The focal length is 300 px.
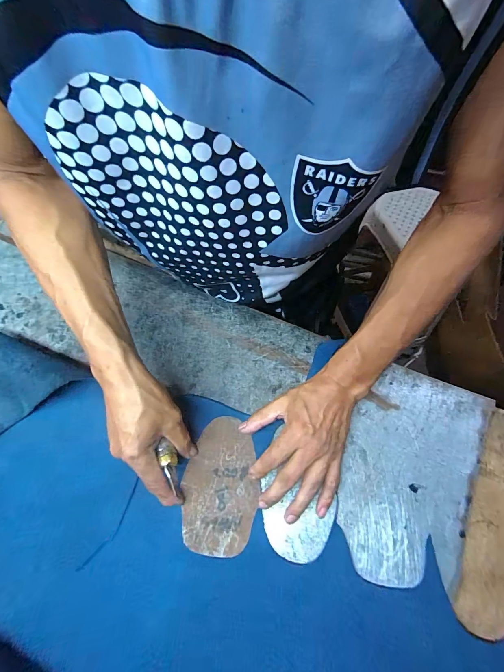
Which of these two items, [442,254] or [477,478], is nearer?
[442,254]

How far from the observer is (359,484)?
34.1 cm

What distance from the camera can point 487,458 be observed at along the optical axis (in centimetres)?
34.8

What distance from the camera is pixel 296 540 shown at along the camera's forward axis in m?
0.319

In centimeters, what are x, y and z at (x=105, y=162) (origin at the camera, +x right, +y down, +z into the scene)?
(-11.2, -13.2, 22.9)

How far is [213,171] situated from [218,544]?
0.353 metres

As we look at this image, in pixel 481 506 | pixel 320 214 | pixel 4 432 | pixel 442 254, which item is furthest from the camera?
pixel 4 432

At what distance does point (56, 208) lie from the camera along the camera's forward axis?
11.83 inches

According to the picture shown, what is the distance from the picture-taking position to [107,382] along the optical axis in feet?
0.977

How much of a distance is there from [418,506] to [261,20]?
0.424 m

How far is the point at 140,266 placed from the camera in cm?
47.1

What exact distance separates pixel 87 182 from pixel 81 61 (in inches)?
3.59

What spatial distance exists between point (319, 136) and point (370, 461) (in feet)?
1.082

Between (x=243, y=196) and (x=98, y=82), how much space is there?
0.111 m

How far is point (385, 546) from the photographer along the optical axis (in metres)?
0.313

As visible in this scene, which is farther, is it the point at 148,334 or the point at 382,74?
the point at 148,334

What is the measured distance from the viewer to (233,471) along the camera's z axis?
34.8 centimetres

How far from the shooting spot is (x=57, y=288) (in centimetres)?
29.9

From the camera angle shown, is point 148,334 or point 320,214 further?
point 148,334

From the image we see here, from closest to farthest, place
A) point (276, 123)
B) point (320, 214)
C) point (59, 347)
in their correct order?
point (276, 123) < point (320, 214) < point (59, 347)

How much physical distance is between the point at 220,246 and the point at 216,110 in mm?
119

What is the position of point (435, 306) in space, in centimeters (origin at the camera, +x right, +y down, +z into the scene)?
(18.4, -3.0, 30.2)

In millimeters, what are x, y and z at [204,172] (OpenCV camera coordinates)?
(-34, -116, 213)
